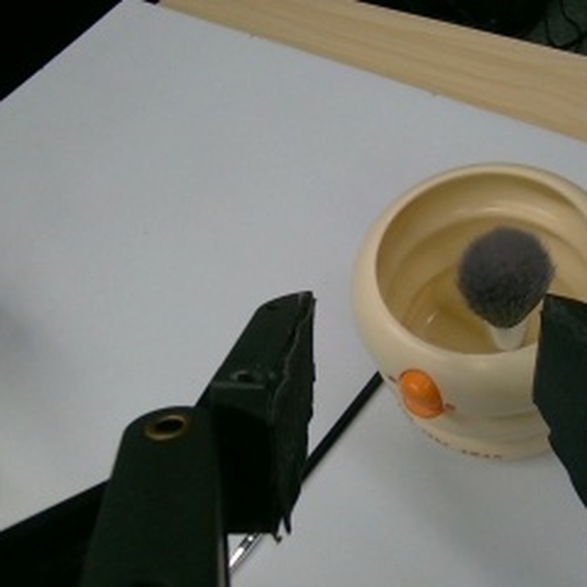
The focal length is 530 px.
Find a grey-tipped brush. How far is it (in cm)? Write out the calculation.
Pixel: (505, 280)
Edge pixels: (473, 311), (535, 236)
Size in the image = sqrt((535 - 473)**2 + (311 - 236)**2) = 97 px
True size ~ 2.3 cm
Depth = focal length * true size / size in the image = 530 * 2.3 / 97 = 12.6 cm
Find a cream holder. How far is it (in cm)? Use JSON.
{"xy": [492, 355], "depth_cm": 17.0}
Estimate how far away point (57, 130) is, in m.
0.480
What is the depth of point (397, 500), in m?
0.246
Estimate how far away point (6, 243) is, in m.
0.418
